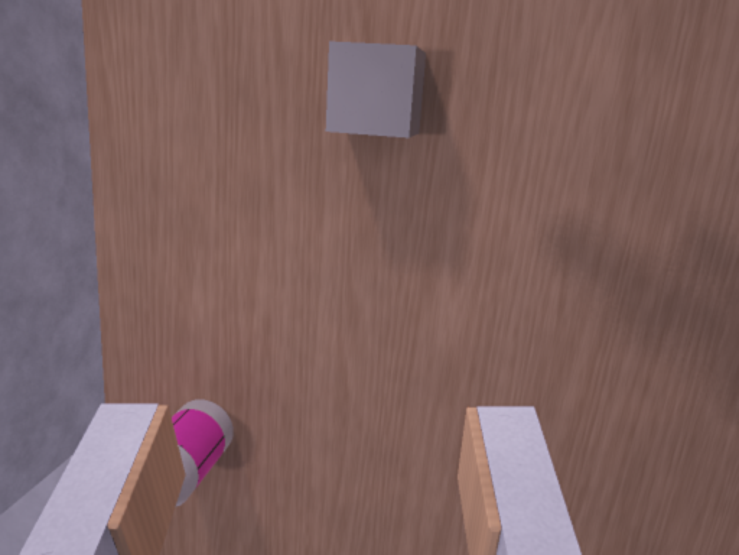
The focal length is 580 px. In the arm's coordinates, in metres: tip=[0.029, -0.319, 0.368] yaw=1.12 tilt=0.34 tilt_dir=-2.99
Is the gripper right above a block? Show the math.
Block: at (374, 88)
Where the gripper would land: (437, 211)
Error right in the picture: about -0.033 m
Error up in the picture: about 0.073 m
Picture right, in the arm's axes = (cos(yaw), sin(yaw)) = (cos(1.12), sin(1.12)) = (0.436, 0.900)
Picture up, in the arm's axes = (-sin(yaw), cos(yaw)) = (-0.900, 0.436)
Move = error right * picture right + error up * picture up = -0.033 * (0.436, 0.900) + 0.073 * (-0.900, 0.436) = (-0.080, 0.002) m
Target = tip + move = (0.029, -0.319) + (-0.080, 0.002) = (-0.051, -0.317) m
Distance to move = sqrt((-0.080)^2 + 0.002^2) = 0.080 m
Lined up (within 0.02 m)? 0.080 >= 0.02, so no
